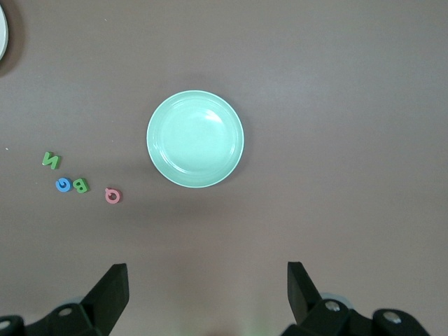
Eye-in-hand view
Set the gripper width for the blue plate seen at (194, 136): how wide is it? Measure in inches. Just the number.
7.7

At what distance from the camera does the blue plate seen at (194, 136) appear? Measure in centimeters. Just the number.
57.0

